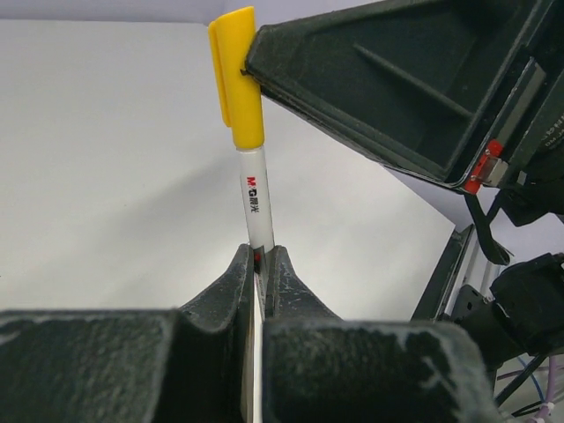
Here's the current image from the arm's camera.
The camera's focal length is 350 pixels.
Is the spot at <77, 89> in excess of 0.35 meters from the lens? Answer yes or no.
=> yes
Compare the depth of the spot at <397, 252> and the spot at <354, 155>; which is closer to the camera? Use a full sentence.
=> Of the spot at <397, 252> and the spot at <354, 155>, the one in front from the camera's view is the spot at <397, 252>.
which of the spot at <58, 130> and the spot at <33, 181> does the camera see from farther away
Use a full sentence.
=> Comparing how far the spot at <58, 130> and the spot at <33, 181> are from the camera, the farther is the spot at <58, 130>.
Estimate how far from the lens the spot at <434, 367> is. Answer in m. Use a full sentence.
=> Looking through the camera, the spot at <434, 367> is about 0.031 meters away.
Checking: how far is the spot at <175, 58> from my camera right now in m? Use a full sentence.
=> From the viewpoint of this photo, the spot at <175, 58> is 0.629 meters away.
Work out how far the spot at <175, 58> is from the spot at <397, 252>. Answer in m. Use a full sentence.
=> distance from the spot at <175, 58> to the spot at <397, 252> is roughly 0.514 meters
